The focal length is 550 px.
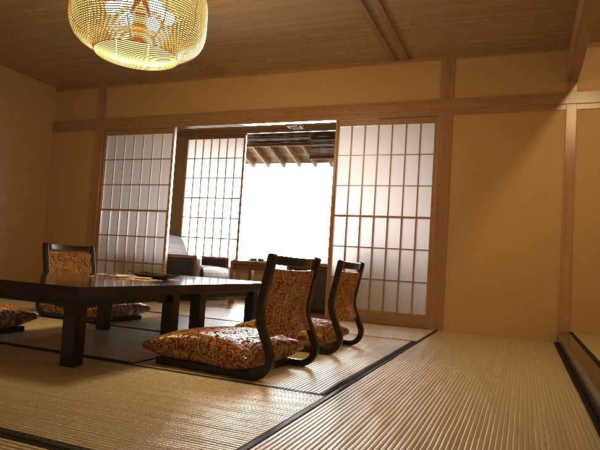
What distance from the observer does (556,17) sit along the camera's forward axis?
166 inches

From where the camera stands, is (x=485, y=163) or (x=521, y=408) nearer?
(x=521, y=408)

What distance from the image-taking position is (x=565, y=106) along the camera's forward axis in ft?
15.2

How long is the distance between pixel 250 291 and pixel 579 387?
217cm

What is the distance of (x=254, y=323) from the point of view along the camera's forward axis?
130 inches

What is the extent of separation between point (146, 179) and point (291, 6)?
639 cm

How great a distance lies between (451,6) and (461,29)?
421mm

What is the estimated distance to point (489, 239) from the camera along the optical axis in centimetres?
478

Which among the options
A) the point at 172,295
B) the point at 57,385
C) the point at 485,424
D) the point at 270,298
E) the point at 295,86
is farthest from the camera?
the point at 295,86

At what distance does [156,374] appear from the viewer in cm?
234

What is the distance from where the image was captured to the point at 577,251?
178 inches

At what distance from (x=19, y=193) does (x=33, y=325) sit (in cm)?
341

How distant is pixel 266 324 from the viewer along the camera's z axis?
236cm

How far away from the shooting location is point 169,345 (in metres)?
2.50

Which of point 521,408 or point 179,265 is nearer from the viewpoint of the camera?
point 521,408

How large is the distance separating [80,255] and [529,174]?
3.82 metres

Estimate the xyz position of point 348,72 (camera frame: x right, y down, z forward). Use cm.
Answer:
(48, -149, 541)

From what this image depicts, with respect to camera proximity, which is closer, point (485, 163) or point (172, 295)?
point (172, 295)

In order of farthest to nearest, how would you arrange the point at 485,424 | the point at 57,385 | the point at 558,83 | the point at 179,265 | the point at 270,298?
1. the point at 179,265
2. the point at 558,83
3. the point at 270,298
4. the point at 57,385
5. the point at 485,424

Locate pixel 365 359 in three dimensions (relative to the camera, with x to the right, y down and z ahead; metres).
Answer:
(0.37, 0.75, 3.04)

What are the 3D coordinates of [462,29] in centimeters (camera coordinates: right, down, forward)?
(133, -160, 451)

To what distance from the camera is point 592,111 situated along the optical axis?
15.0ft

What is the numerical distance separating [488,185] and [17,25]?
4.46 metres
